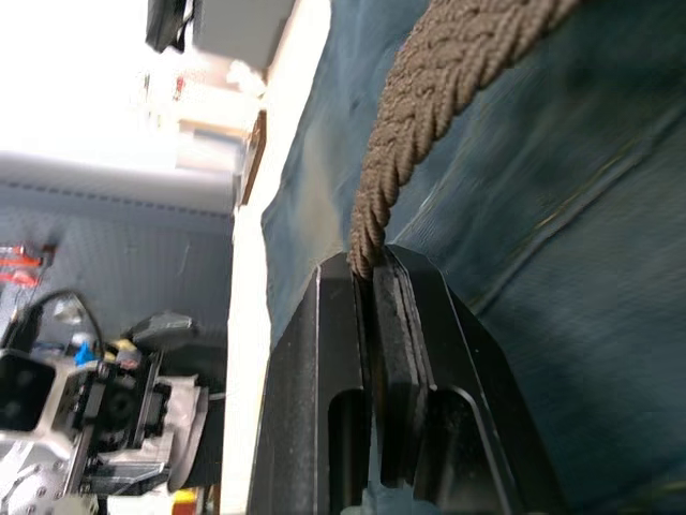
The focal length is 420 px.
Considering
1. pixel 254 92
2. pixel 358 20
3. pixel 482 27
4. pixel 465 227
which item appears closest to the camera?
pixel 482 27

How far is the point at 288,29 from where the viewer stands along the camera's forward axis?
0.608 m

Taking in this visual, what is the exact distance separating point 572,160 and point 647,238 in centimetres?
2.2

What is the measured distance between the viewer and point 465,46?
2.46 inches

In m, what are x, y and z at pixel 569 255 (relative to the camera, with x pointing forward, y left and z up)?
(0.083, -0.045, 0.000)

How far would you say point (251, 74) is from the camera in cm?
72.8

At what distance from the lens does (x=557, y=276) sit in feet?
0.278

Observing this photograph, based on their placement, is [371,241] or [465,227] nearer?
[371,241]

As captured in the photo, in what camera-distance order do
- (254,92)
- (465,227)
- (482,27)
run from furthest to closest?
(254,92), (465,227), (482,27)

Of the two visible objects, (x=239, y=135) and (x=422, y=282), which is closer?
(x=422, y=282)

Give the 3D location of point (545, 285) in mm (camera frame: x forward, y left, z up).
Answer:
(87, -42, -7)

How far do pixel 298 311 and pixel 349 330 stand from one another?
11 millimetres

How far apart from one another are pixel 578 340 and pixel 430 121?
5.0 centimetres

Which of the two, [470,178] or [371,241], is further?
[470,178]

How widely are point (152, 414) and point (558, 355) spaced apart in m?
0.272

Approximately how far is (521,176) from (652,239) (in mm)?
32

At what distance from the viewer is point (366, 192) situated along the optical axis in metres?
0.074

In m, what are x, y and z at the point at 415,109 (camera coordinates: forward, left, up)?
(0.068, -0.012, 0.023)

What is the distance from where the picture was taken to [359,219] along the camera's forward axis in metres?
0.075

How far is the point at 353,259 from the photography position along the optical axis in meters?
0.075

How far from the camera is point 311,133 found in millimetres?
334

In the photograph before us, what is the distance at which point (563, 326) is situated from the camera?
0.082 meters
